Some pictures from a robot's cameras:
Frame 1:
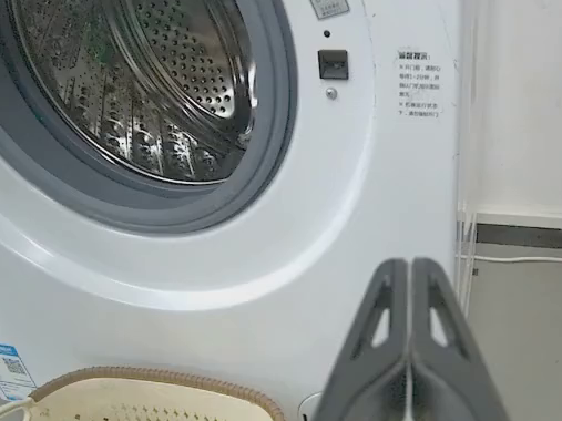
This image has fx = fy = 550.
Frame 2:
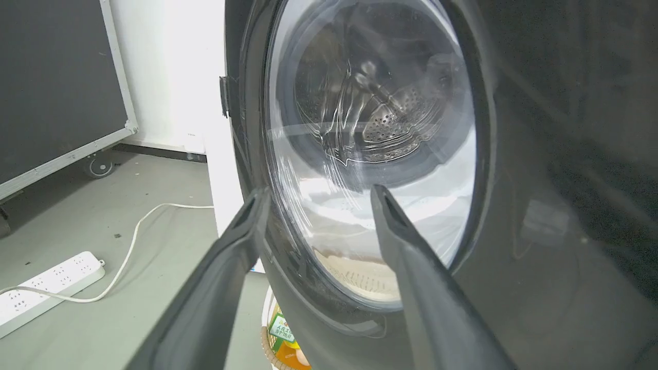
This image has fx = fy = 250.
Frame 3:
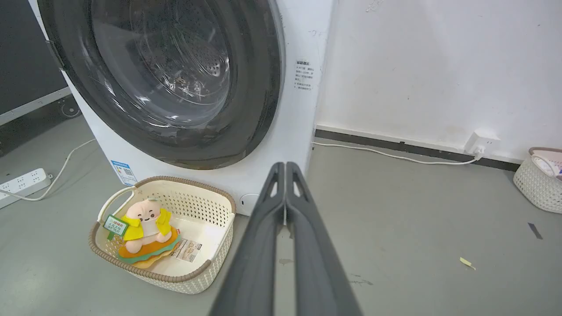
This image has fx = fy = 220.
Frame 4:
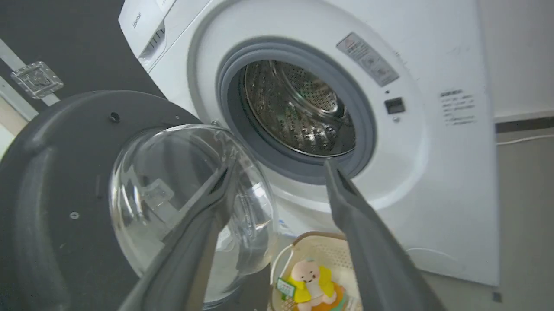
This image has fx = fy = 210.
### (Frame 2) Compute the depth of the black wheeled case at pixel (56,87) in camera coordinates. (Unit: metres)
0.714

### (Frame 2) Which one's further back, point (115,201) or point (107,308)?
point (115,201)

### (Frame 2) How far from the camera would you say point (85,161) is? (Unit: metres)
0.944

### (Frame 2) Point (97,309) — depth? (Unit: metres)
0.547

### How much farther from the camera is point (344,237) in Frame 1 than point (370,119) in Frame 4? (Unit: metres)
0.145

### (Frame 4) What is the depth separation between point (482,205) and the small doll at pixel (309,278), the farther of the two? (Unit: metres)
0.232

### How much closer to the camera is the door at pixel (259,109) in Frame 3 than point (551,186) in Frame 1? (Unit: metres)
0.530

